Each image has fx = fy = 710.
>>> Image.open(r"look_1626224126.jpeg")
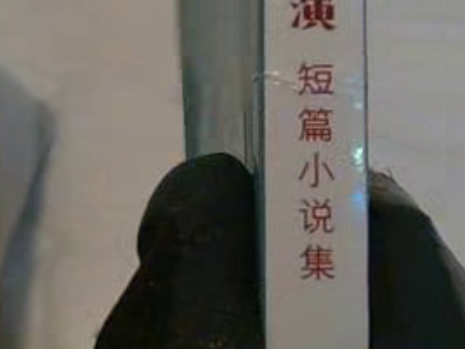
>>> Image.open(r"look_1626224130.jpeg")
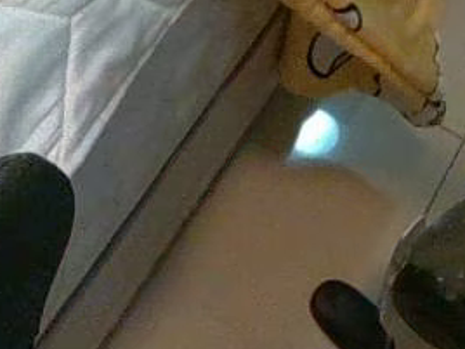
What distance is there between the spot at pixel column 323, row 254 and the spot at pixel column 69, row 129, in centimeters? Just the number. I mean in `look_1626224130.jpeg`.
56.7
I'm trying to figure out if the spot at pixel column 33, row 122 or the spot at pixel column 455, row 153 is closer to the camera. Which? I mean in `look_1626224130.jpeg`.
spot at pixel column 33, row 122
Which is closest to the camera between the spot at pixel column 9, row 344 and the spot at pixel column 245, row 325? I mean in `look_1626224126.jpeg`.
spot at pixel column 245, row 325
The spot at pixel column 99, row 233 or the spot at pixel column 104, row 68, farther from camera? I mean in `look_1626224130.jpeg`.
spot at pixel column 99, row 233
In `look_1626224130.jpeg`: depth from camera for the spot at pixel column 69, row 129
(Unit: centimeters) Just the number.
36.7
